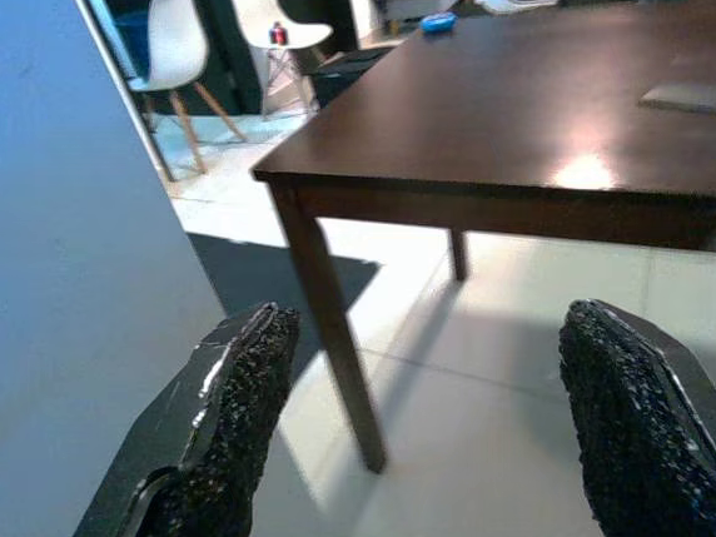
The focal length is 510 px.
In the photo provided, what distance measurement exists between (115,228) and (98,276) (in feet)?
0.089

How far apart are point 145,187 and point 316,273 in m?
0.426

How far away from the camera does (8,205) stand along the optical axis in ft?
0.768

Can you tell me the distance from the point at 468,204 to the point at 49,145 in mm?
382

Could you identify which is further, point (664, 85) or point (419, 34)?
point (419, 34)

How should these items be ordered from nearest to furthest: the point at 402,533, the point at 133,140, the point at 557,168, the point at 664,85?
the point at 133,140 < the point at 557,168 < the point at 664,85 < the point at 402,533

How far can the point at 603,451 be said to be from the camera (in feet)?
0.279

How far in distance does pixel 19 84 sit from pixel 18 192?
0.158 feet

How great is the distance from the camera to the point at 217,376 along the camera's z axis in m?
0.080

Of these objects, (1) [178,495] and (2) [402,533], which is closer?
(1) [178,495]

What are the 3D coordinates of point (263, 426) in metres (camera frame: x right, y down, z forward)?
(-0.017, 0.028, 0.091)

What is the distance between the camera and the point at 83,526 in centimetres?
6.2

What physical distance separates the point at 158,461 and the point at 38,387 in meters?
0.233

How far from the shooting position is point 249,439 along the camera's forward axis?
0.083 metres

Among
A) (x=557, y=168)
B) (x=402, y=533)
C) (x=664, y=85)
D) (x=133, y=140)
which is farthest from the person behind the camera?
(x=402, y=533)

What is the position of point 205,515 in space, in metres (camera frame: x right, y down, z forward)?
(-0.020, 0.033, 0.069)

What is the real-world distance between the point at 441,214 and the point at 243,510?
0.492 meters

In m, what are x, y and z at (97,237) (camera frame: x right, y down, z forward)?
(-0.138, -0.017, 0.273)

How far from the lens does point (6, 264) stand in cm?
23.7

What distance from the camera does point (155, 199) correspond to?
11.83 inches

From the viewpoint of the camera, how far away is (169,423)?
0.239ft

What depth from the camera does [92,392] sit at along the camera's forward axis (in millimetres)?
282
